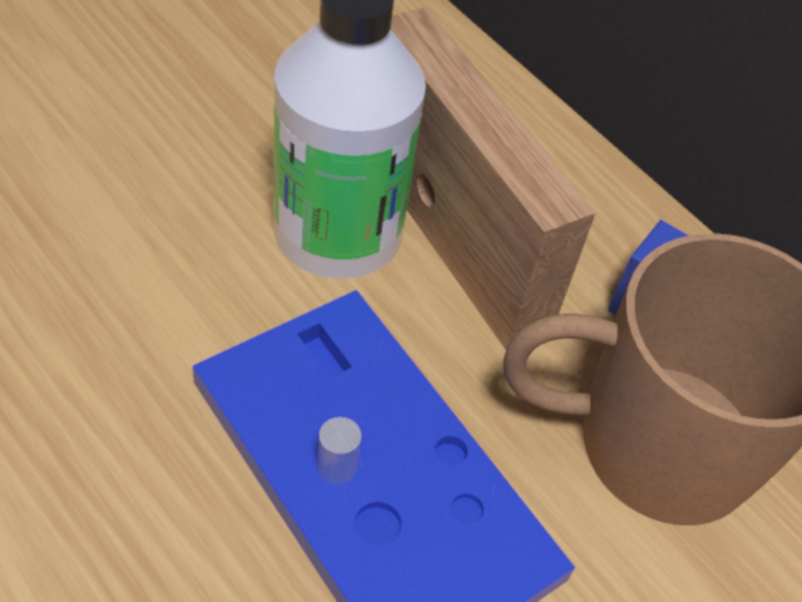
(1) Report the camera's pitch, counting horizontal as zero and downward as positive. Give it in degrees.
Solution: 52°
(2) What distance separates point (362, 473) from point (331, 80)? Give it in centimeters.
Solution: 16.4 centimetres
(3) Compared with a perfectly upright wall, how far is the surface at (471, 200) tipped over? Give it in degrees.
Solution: 0°
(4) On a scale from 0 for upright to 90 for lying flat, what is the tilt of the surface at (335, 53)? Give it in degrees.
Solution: 35°
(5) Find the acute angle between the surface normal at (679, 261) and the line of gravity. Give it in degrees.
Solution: 89°
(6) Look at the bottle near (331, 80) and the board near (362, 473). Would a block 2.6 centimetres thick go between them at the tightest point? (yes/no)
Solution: no
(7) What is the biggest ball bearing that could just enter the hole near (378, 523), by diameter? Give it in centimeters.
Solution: 1.9 centimetres
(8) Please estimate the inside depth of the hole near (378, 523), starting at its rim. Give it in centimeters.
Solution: 0.5 centimetres
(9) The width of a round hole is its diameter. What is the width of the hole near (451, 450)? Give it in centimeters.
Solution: 1.4 centimetres
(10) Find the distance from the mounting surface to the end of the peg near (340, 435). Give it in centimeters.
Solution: 2.6 centimetres
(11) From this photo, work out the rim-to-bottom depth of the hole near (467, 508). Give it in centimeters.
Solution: 0.4 centimetres
